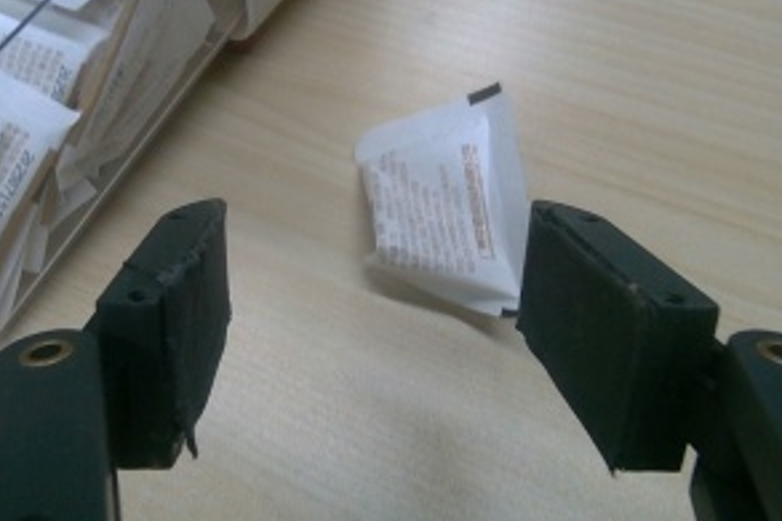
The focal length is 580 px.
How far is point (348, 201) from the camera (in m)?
0.176
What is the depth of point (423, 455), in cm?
13.3
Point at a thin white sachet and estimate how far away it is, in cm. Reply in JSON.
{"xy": [439, 156], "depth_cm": 16.8}
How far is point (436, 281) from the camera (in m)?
0.151
